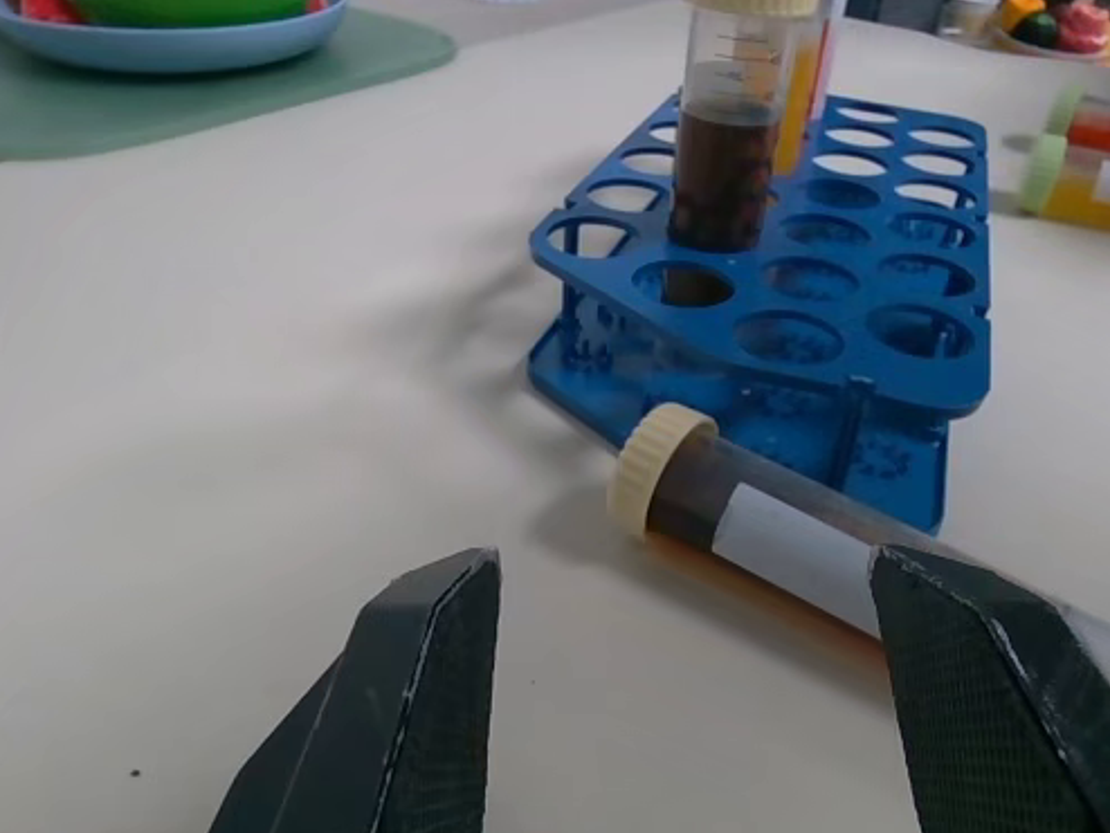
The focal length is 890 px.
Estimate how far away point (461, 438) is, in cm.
25.5
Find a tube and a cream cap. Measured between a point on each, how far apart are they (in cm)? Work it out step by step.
Tube: pixel (693, 488), depth ≈ 20.3 cm
Cream cap: pixel (668, 425), depth ≈ 21.0 cm
Gap in the image plane ≈ 1.6 cm
Depth gap = 21.0 − 20.3 = 0.7 cm
Total distance = √(gap in the image plane² + depth gap²) = √(1.6² + 0.7²) = 1.7 cm
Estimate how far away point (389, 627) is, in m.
0.076
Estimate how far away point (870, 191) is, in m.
0.307
